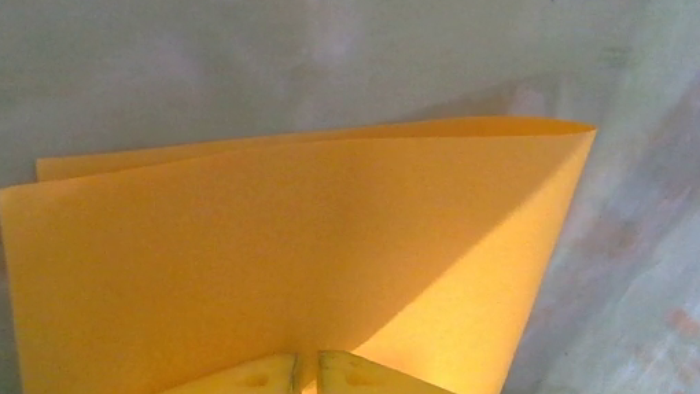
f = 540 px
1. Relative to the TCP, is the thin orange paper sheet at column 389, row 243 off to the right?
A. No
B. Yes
B
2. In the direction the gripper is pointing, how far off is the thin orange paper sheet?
0.2 inches
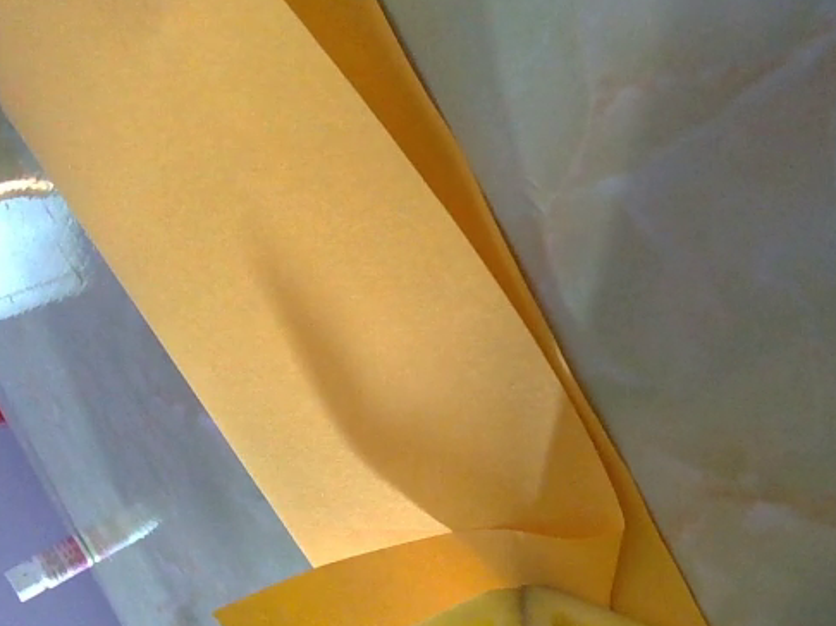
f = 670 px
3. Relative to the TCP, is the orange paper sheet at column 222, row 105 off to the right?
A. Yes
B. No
B
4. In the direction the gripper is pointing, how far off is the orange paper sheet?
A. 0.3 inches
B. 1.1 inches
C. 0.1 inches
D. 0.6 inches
B
